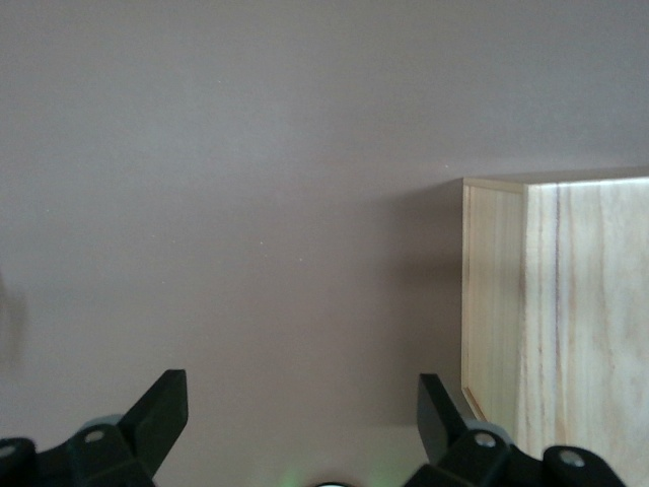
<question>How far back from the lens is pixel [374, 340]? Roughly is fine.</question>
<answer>0.64m</answer>
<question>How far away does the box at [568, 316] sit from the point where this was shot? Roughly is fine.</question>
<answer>0.40m</answer>
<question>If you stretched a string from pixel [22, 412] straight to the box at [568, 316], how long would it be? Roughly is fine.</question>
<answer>0.87m</answer>
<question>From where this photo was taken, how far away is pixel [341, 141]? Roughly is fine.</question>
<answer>0.58m</answer>
